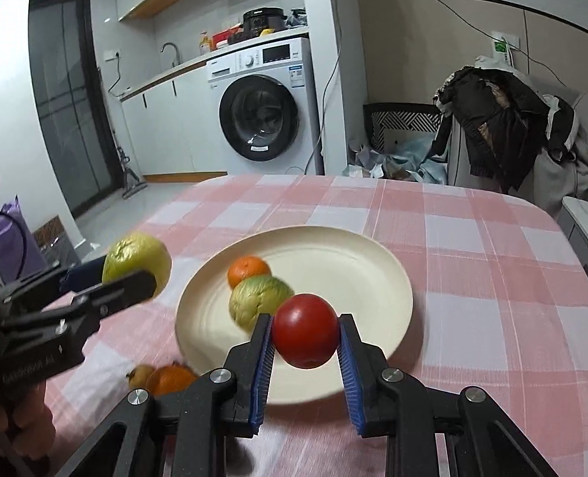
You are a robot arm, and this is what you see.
pixel [384, 403] distance from viewpoint ... 7 centimeters
pixel [292, 217] camera depth ... 41 centimeters
pixel [325, 37] camera distance ... 116 centimeters
viewer distance to pixel [122, 132] ... 220 centimeters
pixel [272, 155] z distance from camera ... 157 centimeters
